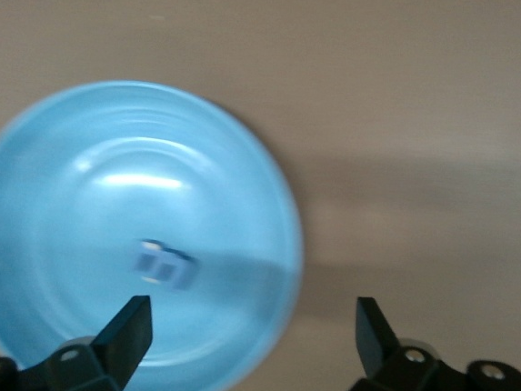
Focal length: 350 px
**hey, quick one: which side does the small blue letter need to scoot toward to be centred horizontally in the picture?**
right

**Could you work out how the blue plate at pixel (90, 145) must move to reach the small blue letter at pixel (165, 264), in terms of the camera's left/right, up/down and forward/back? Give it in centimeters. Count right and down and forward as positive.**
+4.7, +7.5, +0.1

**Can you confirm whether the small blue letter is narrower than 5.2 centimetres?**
Yes

